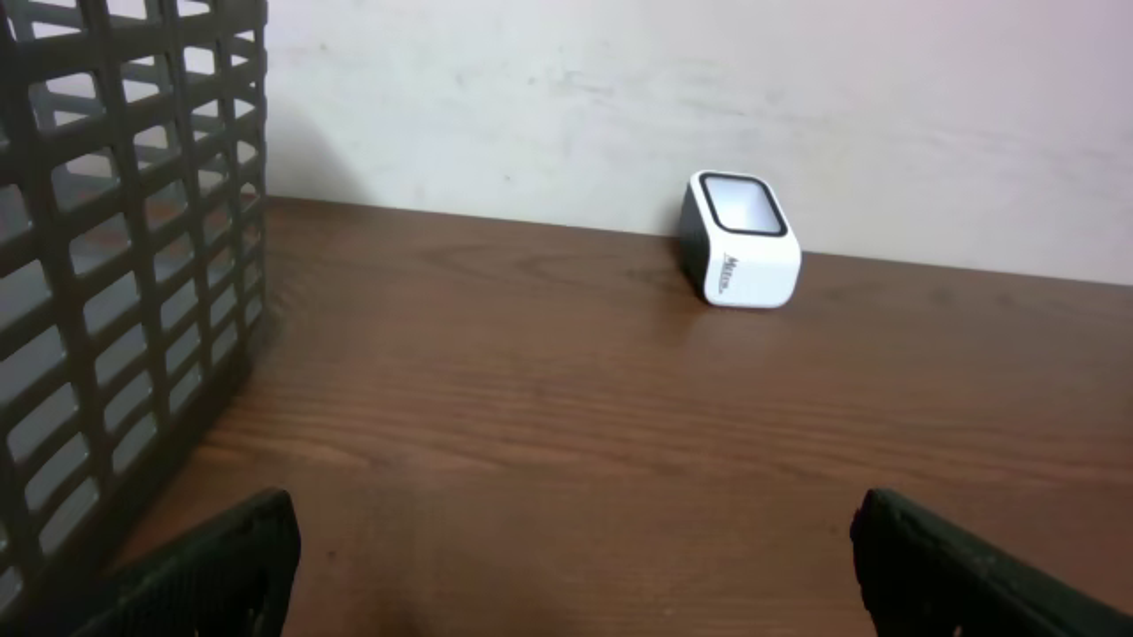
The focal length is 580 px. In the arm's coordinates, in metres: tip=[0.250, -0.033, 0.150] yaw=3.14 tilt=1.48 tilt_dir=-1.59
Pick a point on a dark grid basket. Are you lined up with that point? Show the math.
Dark grid basket: at (123, 266)
Spot straight below the gripper: below the picture
Gap right in the picture: about -0.150 m
Gap up in the picture: about 0.113 m
Picture right, in the arm's axes = (cos(yaw), sin(yaw)) = (cos(3.14), sin(3.14)) = (-1.000, 0.002)
Picture up, in the arm's axes = (-sin(yaw), cos(yaw)) = (-0.002, -1.000)
Move = gap right * picture right + gap up * picture up = -0.150 * (-1.000, 0.002) + 0.113 * (-0.002, -1.000) = (0.150, -0.113) m
Goal = tip + move = (0.250, -0.033) + (0.150, -0.113) = (0.400, -0.146) m
Length of the move = sqrt(0.150^2 + (-0.113)^2) = 0.188 m
Lined up (within 0.02 m)? 0.188 >= 0.02, so no
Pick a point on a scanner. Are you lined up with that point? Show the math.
Scanner: at (740, 239)
Spot straight below the gripper: below the picture
Gap right in the picture: about 0.160 m
Gap up in the picture: about 0.383 m
Picture right, in the arm's axes = (cos(yaw), sin(yaw)) = (cos(3.14), sin(3.14)) = (-1.000, 0.002)
Picture up, in the arm's axes = (-sin(yaw), cos(yaw)) = (-0.002, -1.000)
Move = gap right * picture right + gap up * picture up = 0.160 * (-1.000, 0.002) + 0.383 * (-0.002, -1.000) = (-0.161, -0.383) m
Goal = tip + move = (0.250, -0.033) + (-0.161, -0.383) = (0.089, -0.416) m
Length of the move = sqrt((-0.161)^2 + (-0.383)^2) = 0.415 m
Lined up (within 0.02 m)? 0.415 >= 0.02, so no
